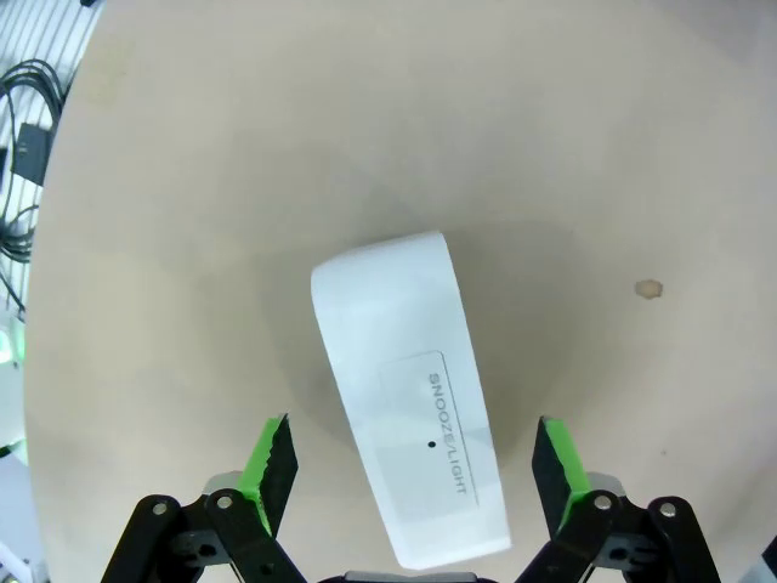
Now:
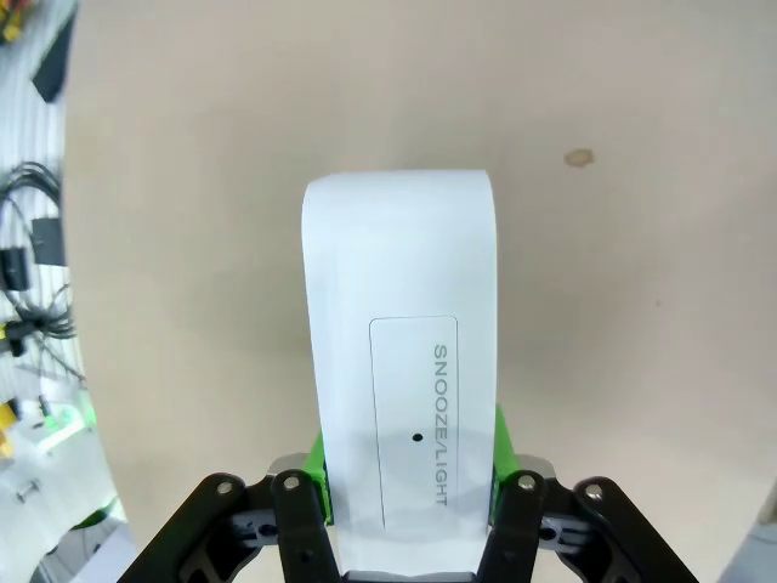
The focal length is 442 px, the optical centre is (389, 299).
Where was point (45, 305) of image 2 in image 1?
[8, 219]
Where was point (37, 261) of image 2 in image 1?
[13, 169]
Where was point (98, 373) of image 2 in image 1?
[39, 329]
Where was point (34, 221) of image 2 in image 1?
[24, 125]
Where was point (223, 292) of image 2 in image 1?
[206, 299]
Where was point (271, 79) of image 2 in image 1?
[346, 74]
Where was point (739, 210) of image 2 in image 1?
[768, 383]
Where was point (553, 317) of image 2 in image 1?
hidden
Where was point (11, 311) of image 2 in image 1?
out of view
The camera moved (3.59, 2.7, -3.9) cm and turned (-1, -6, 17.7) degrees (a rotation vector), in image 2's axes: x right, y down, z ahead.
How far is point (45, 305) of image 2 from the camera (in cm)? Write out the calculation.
In image 1: (8, 219)
Lens distortion: too large to triangulate
Estimated depth ≈ 47.5 cm
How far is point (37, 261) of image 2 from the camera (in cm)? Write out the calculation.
In image 1: (13, 169)
Lens distortion: too large to triangulate
Estimated depth ≈ 44.6 cm
